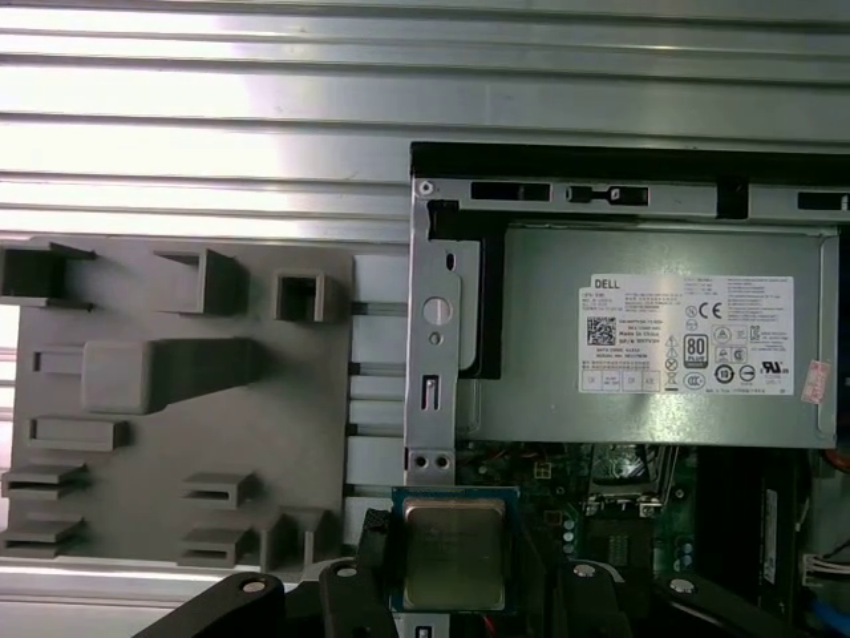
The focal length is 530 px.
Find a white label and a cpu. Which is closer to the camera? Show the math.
White label: pixel (664, 334), depth: about 18.7 cm
Cpu: pixel (454, 550), depth: about 15.0 cm
Comparison: 15.0 < 18.7
Closer: cpu
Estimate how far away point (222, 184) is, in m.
0.35
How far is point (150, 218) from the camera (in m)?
0.35
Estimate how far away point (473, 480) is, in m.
0.33
